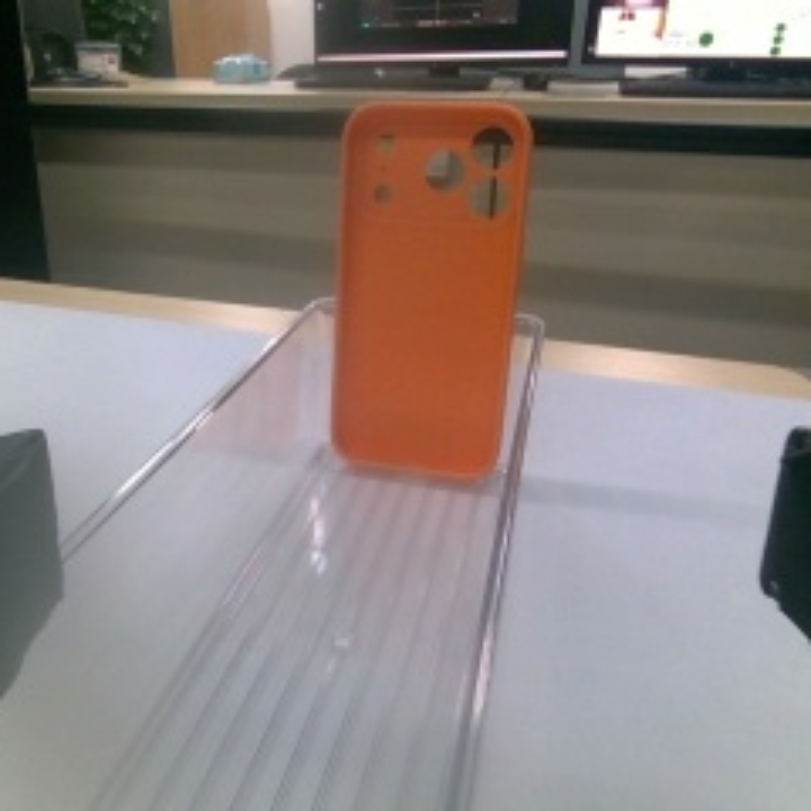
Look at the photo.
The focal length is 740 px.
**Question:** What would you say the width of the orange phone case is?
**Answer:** Close to 7.3 cm.

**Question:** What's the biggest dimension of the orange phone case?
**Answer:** It's 15.2 cm long.

